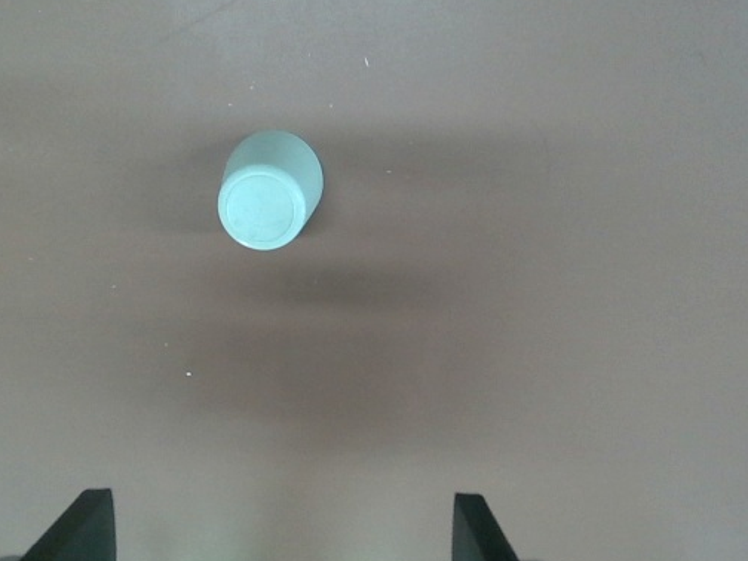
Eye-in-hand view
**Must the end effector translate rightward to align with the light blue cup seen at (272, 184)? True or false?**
false

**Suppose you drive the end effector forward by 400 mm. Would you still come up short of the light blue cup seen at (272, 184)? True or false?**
false

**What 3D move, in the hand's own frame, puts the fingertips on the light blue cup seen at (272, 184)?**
left 21 mm, up 107 mm and forward 206 mm

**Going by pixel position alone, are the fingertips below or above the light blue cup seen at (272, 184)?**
below

